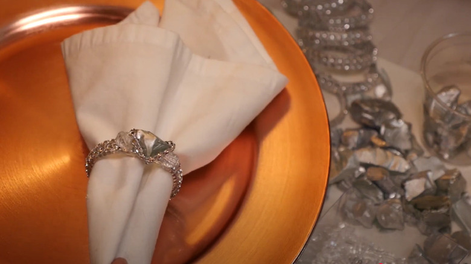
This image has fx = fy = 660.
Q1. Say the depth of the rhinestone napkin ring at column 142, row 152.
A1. 33.4 centimetres

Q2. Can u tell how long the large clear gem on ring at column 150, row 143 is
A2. 1.6 centimetres

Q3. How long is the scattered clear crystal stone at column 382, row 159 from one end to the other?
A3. 3.9 centimetres

